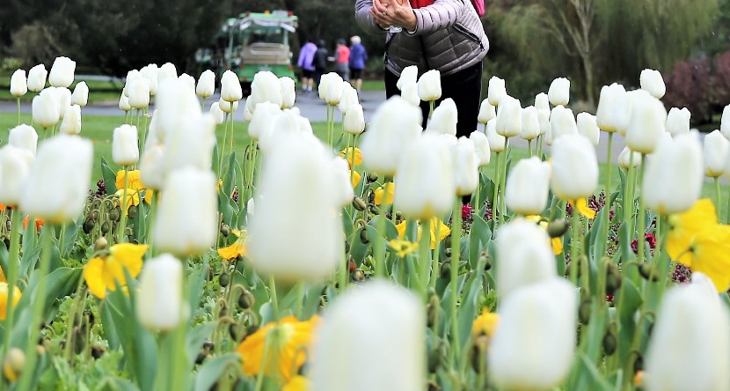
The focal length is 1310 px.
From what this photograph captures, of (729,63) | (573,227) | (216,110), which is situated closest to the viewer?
(573,227)

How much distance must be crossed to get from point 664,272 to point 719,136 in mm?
663

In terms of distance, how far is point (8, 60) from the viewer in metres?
22.8

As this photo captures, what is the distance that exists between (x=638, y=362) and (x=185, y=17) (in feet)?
70.5

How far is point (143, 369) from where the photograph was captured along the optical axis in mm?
2253

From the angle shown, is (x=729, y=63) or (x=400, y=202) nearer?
(x=400, y=202)

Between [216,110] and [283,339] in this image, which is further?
[216,110]

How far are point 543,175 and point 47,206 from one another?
0.88 meters

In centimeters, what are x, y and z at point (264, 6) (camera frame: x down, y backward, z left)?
(-435, -2996, 232)

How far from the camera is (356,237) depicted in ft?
12.8

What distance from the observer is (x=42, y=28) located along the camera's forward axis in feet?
65.0

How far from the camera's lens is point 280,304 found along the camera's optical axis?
2.39 metres

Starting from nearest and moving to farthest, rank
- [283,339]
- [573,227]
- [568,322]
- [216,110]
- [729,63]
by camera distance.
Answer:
[568,322] → [283,339] → [573,227] → [216,110] → [729,63]

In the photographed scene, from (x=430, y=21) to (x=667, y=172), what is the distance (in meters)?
2.57

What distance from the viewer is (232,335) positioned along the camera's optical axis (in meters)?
2.58

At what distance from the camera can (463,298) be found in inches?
122

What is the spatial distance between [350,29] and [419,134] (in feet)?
93.4

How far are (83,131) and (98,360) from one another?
8058mm

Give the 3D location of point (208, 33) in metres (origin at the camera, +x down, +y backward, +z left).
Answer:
(-3.02, -24.27, 2.92)

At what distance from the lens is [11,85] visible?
4.05 meters

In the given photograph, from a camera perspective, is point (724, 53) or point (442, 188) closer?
point (442, 188)

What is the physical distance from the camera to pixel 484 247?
3.77 meters

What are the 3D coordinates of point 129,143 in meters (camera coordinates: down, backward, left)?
(-0.12, -2.88, 0.52)
